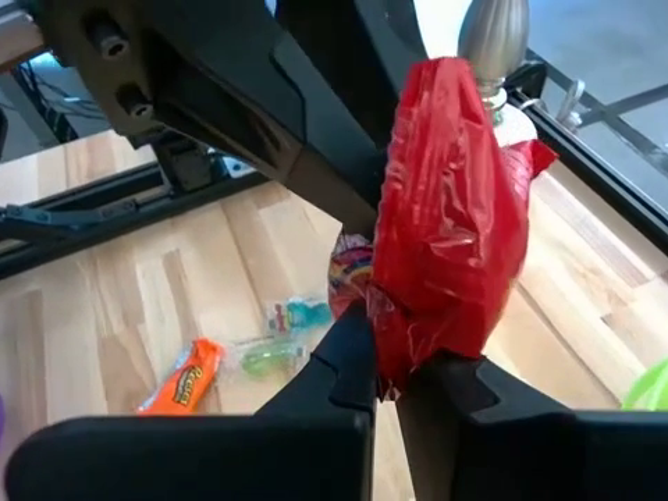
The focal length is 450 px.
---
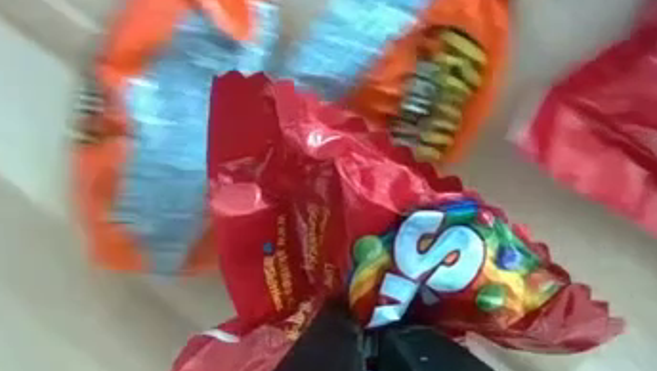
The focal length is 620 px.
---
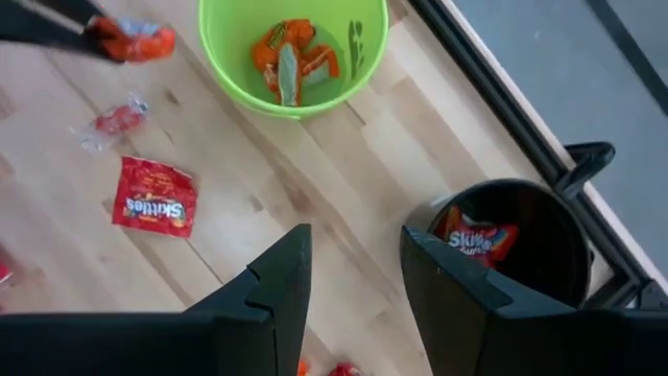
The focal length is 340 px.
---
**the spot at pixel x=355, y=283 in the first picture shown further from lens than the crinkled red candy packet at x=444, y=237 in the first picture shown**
Yes.

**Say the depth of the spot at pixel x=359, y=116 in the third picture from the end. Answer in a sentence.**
The spot at pixel x=359, y=116 in the third picture from the end sits about 9.8 cm away.

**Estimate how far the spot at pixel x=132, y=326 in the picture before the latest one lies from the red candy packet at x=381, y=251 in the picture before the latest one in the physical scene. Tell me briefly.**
They're about 8.1 cm apart.

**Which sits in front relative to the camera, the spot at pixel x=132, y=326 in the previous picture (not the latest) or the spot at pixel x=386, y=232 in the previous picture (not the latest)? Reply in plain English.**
The spot at pixel x=386, y=232 in the previous picture (not the latest), it seems.

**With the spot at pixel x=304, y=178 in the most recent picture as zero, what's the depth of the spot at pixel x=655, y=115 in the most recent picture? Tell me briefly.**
Around 95.0 cm deeper.

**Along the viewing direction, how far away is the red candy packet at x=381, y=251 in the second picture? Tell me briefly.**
About 9.1 cm.

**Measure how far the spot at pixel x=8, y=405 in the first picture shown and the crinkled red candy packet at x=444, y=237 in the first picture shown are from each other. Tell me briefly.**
It comes to 43.1 cm.

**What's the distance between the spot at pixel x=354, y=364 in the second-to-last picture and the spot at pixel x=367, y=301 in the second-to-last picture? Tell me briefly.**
Estimated: 1.4 cm.

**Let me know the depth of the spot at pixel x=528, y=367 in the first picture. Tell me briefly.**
That's 34.9 cm.

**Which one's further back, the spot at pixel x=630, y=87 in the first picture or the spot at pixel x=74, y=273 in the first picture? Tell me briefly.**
The spot at pixel x=630, y=87 in the first picture.

